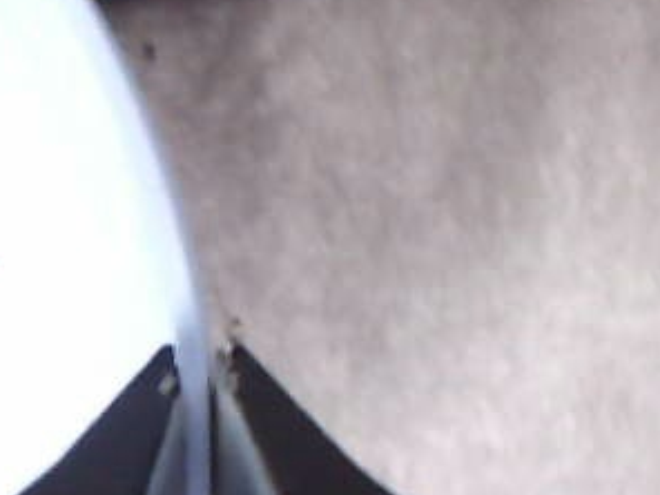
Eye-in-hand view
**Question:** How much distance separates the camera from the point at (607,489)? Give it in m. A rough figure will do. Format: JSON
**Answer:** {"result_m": 0.20}

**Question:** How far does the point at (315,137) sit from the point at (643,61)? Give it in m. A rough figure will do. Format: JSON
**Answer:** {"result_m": 0.07}

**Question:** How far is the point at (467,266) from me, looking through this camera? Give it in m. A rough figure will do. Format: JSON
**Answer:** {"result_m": 0.21}

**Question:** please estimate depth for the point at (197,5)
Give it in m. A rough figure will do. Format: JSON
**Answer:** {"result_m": 0.22}

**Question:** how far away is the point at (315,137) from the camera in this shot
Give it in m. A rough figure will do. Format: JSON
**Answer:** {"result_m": 0.22}

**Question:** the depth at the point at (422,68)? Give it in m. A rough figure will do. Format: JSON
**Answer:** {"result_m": 0.21}

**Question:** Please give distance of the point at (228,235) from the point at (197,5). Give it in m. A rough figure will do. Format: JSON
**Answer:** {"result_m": 0.05}

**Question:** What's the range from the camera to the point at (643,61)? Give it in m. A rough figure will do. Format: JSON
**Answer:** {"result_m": 0.19}

